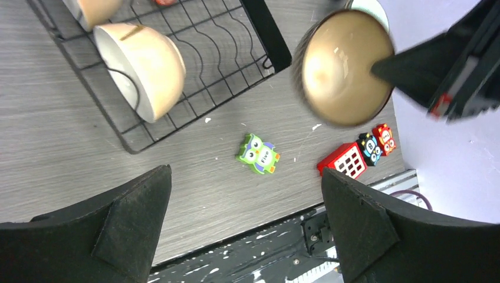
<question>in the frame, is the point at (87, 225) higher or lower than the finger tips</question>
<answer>lower</answer>
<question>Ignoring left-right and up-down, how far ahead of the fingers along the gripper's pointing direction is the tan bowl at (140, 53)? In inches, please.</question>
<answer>5.7 inches</answer>
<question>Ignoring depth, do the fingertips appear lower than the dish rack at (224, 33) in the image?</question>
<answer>yes</answer>
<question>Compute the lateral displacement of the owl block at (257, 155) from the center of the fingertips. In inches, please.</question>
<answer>0.6 inches to the right</answer>
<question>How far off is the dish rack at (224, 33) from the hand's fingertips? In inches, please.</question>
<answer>13.3 inches</answer>
